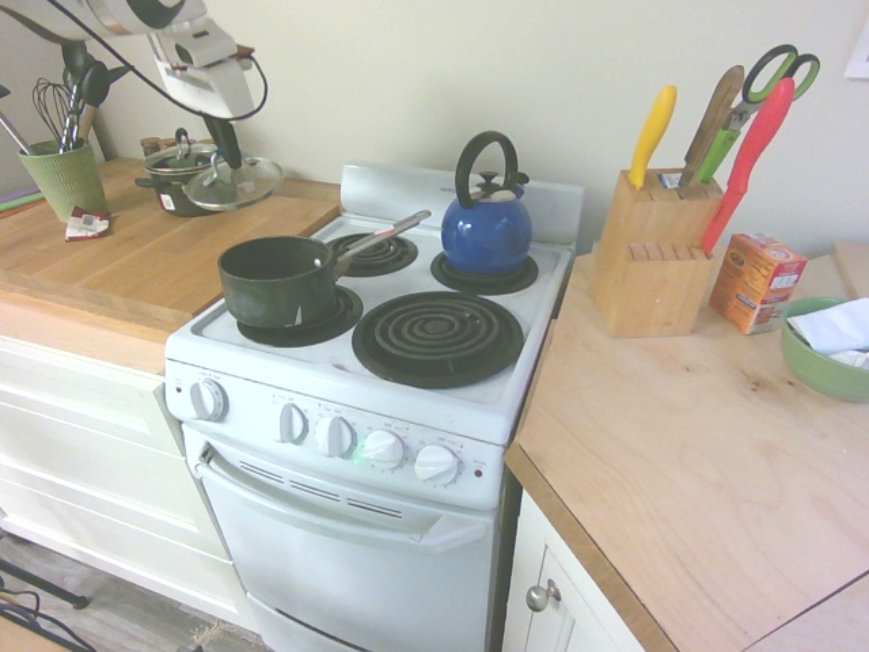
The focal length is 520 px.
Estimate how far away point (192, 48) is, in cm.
68.3
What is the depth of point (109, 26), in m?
0.61
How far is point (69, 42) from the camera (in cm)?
63.9
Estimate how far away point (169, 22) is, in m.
0.63
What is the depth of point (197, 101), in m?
0.78
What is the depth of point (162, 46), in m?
0.70
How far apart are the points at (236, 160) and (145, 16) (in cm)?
27.0
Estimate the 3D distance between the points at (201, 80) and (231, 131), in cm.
9.1
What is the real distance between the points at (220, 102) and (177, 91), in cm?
13.6
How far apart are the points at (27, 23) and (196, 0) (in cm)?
19.6
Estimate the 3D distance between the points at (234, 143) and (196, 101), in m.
0.08
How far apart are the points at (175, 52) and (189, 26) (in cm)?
3.8
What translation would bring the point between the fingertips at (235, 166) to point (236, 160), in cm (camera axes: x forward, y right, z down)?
-1.2, 0.7, -0.5
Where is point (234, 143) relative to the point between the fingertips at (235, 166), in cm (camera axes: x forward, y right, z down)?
-3.3, 1.0, -2.7
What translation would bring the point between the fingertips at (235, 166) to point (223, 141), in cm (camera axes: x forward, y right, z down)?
-4.9, -0.1, -2.3
